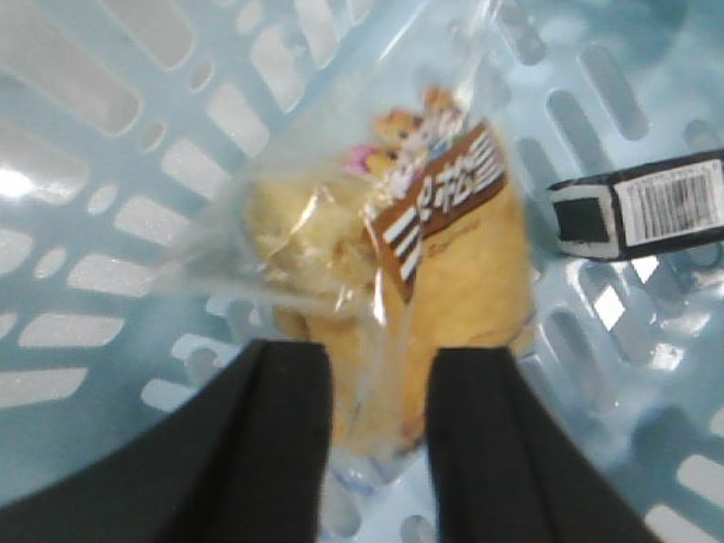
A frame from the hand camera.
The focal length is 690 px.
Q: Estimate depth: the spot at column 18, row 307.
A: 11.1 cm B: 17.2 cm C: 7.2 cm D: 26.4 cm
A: B: 17.2 cm
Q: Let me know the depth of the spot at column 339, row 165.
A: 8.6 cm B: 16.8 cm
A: B: 16.8 cm
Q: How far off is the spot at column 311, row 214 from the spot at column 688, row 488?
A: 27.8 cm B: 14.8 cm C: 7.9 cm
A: B: 14.8 cm
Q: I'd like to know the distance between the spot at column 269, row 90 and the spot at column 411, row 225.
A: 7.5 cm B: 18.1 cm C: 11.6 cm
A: A: 7.5 cm
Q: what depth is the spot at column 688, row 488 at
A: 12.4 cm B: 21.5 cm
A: B: 21.5 cm
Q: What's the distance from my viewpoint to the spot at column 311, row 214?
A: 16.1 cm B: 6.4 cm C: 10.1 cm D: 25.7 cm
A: A: 16.1 cm
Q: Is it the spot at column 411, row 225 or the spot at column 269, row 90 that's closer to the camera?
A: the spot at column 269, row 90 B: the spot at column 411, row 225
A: B: the spot at column 411, row 225
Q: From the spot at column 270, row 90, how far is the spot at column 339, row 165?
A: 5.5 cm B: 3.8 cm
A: A: 5.5 cm
